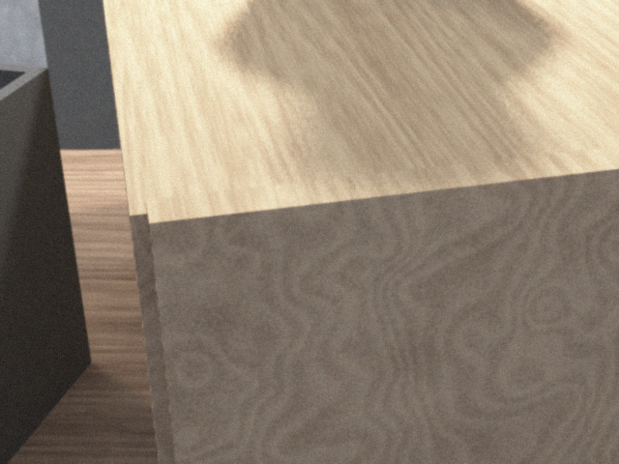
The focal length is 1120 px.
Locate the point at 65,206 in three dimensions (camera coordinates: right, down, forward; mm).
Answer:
(-123, -13, 564)

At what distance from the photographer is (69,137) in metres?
2.78

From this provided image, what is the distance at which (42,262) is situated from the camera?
54.9cm

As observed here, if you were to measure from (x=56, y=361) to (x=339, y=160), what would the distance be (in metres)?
0.37

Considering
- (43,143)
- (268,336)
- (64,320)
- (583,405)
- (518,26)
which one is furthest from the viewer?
(64,320)

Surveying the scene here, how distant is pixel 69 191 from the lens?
80.2 cm

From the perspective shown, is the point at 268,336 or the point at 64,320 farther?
the point at 64,320

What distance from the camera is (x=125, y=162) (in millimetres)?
241

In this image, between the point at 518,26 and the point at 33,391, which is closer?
the point at 518,26

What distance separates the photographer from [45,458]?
21.34 inches

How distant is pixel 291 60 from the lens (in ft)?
0.97

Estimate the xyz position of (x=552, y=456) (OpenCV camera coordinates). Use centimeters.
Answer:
(5.7, 5.3, 26.4)

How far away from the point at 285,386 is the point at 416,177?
0.05 metres

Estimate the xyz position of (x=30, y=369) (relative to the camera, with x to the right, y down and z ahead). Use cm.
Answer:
(-13.7, 6.8, 55.0)

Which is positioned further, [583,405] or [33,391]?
[33,391]

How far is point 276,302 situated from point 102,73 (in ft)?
9.97

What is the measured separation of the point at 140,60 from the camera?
29.9cm

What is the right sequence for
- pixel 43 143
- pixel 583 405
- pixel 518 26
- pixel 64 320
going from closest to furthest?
pixel 583 405, pixel 518 26, pixel 43 143, pixel 64 320

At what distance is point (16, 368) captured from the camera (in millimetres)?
538

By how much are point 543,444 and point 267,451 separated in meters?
0.07

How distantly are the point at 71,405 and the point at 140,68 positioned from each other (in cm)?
32.5

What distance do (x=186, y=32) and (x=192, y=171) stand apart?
9.4cm

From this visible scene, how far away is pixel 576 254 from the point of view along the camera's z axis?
238mm
